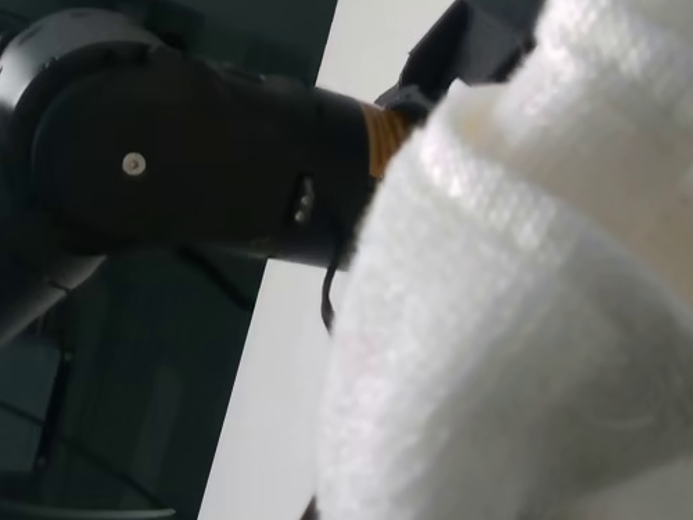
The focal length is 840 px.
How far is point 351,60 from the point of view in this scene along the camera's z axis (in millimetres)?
564

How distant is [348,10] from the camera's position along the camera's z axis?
0.576 metres

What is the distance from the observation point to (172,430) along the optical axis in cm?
218.3

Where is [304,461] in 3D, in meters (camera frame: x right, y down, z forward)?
(-0.027, 0.130, 0.548)

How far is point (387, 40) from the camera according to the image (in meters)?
0.527

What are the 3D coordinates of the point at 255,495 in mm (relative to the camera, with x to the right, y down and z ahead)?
(-64, 166, 599)

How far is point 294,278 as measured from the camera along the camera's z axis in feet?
1.942

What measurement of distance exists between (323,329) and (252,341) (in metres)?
0.103

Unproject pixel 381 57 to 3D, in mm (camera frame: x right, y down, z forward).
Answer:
(22, -127, 531)

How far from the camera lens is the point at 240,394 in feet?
2.097

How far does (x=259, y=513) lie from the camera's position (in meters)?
0.590

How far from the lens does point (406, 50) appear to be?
508mm

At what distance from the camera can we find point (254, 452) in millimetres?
609
